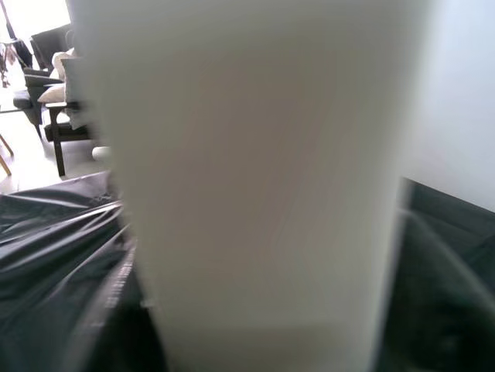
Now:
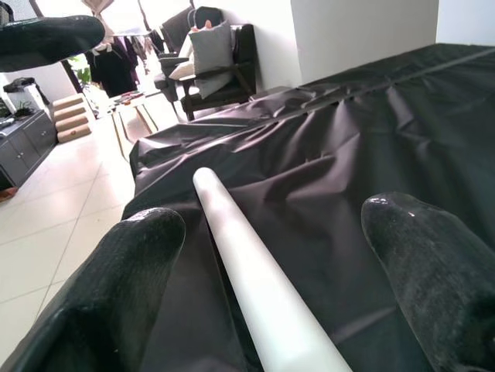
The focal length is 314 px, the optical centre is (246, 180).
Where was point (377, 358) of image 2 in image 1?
out of view
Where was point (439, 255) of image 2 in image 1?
on the gripper
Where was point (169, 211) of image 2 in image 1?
on the gripper
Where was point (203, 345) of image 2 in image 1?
out of view
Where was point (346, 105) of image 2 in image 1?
hidden
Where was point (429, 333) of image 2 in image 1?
on the gripper
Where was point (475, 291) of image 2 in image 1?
on the gripper
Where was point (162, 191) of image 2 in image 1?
out of view
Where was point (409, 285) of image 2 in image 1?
on the gripper
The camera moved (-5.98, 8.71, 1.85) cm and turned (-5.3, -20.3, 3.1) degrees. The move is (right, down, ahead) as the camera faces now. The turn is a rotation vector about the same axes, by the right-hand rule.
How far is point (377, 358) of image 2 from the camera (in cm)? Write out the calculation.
Same point in image 1: out of view, so can't triangulate
Depth: about 15.7 cm
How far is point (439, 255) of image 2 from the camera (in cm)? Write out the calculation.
Same point in image 1: it moves with the camera, so can't triangulate
Depth: about 6.5 cm
